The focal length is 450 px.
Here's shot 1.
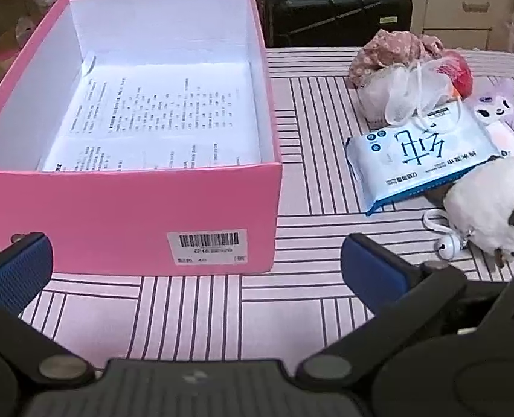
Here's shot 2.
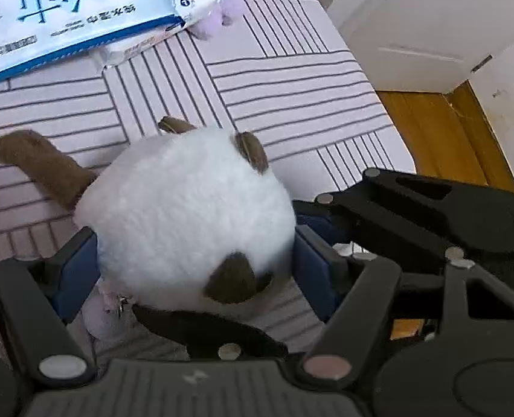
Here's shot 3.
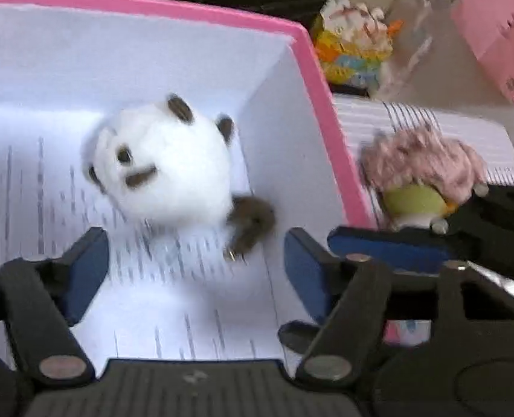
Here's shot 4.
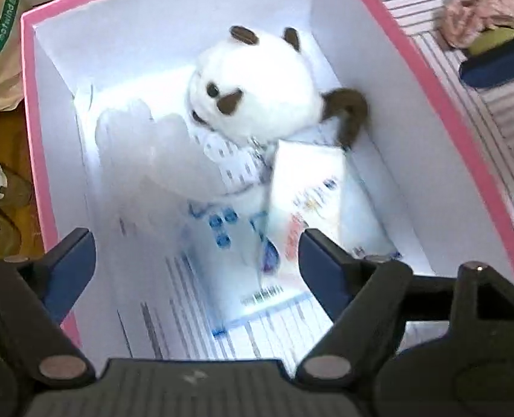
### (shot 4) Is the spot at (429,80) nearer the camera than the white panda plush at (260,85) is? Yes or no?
yes

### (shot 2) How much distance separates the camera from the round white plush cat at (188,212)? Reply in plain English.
Approximately 13.5 centimeters.

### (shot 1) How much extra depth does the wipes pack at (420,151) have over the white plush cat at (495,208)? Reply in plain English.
About 7.6 centimeters.

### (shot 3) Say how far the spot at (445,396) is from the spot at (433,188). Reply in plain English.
Looks like 31.9 centimeters.

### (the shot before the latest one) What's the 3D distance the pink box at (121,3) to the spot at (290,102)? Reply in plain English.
Approximately 11.3 centimeters.

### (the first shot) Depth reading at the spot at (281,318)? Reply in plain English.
Roughly 29.5 centimeters.

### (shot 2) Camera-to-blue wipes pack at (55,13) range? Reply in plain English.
Somewhere near 19.7 centimeters.

